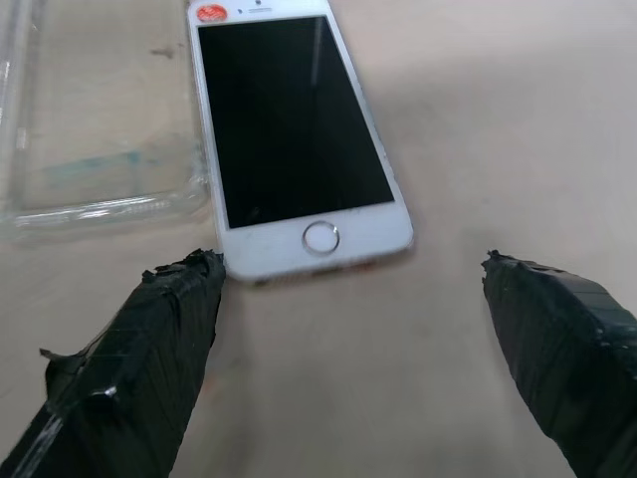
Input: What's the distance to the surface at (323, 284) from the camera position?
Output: 4.3 inches
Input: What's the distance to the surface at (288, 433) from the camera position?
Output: 3.6 inches
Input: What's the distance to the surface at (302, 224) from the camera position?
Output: 4.3 inches
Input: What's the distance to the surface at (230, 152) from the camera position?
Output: 4.7 inches
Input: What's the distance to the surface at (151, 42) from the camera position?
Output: 5.7 inches
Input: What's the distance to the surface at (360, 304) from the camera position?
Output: 4.2 inches
